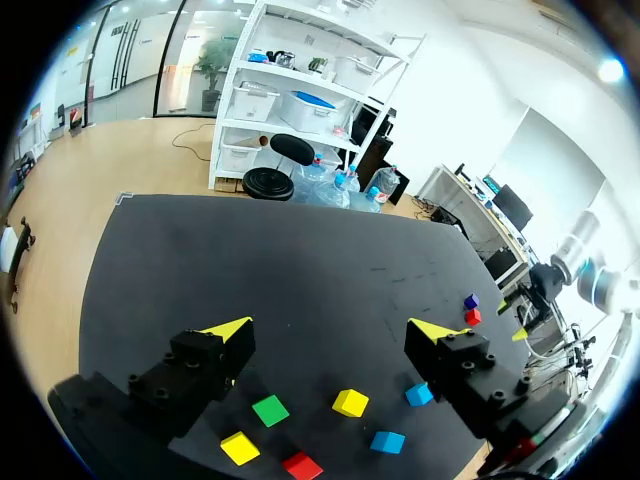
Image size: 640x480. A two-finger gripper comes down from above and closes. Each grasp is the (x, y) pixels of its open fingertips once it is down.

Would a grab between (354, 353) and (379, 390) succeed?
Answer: No

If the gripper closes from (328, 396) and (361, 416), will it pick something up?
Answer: Yes

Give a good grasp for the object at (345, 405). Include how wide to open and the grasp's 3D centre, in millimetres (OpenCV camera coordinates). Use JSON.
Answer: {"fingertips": [[338, 424], [354, 383]], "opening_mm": 65, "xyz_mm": [22, 208, 215]}

